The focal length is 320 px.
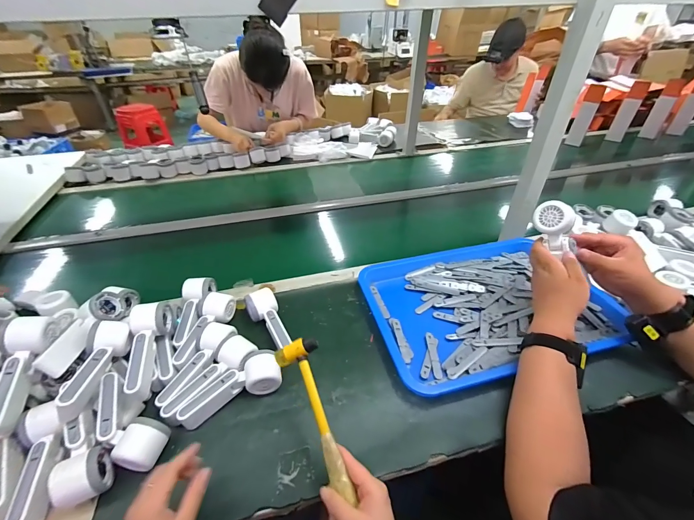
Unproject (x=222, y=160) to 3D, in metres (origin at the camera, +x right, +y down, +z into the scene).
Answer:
(-0.489, -0.390, 1.264)

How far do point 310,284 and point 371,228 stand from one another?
964 millimetres

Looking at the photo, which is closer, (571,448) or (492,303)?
(571,448)

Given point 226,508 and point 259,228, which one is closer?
point 226,508

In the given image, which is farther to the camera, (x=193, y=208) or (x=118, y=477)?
(x=193, y=208)

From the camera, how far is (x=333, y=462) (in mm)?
394

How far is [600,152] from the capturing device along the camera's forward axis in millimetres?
1595

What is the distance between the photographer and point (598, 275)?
59.2 cm

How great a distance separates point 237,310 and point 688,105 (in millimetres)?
2144

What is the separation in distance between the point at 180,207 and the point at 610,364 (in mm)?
1447

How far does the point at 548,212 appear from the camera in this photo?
0.565 m

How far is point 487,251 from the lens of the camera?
2.679ft

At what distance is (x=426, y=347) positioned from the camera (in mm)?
601

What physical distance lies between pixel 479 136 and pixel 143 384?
201.8 cm

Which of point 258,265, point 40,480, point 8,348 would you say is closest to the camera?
point 40,480

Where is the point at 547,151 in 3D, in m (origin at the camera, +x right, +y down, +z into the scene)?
(0.424, -0.230, 0.689)

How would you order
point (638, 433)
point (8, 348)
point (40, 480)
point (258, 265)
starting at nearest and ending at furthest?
point (40, 480), point (8, 348), point (638, 433), point (258, 265)

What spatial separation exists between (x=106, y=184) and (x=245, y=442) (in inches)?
46.72

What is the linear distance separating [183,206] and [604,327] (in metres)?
1.423

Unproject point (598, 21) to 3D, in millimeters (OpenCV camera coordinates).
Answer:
(423, -401, 554)

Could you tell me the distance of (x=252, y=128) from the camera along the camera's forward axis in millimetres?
1484

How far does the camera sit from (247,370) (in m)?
0.532

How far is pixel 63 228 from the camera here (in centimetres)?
109.6
